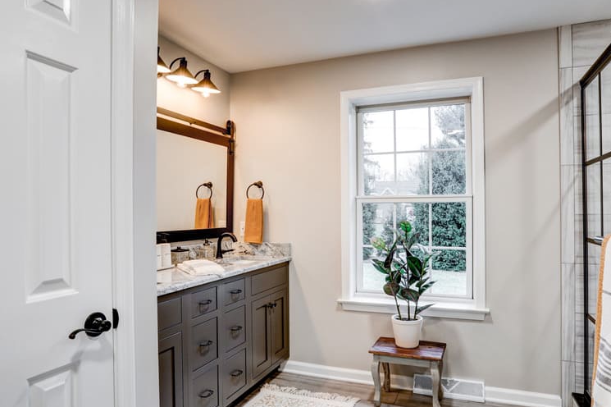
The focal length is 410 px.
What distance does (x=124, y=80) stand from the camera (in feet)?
4.37

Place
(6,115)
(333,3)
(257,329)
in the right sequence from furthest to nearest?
(257,329)
(333,3)
(6,115)

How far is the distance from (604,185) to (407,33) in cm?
157

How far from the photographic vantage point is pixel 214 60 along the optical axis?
330 cm

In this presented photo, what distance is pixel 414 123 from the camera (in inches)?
126

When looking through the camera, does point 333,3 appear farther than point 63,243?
Yes

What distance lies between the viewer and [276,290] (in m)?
3.22

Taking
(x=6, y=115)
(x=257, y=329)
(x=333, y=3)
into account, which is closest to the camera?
(x=6, y=115)

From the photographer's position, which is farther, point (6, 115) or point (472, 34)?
point (472, 34)

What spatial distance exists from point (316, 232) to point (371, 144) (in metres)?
0.85

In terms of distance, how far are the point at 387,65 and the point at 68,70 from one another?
2.42 meters

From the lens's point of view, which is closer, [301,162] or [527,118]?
[527,118]

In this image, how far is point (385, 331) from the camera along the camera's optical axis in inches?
122

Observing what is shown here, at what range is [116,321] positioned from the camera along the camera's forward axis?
1.29 meters

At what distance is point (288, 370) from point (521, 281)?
1917 mm

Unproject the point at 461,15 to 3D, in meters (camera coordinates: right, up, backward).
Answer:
(0.97, 1.17, -2.55)

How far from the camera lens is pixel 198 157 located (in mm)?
3146

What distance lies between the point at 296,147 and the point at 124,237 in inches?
86.7

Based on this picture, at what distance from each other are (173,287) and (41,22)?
1327 millimetres

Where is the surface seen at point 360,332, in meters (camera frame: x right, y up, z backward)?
(0.43, -1.01, -3.15)

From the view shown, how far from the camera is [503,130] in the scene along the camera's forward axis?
2805 millimetres

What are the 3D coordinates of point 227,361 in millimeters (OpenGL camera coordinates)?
(-490, -996, -2570)

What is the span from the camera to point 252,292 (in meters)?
2.86
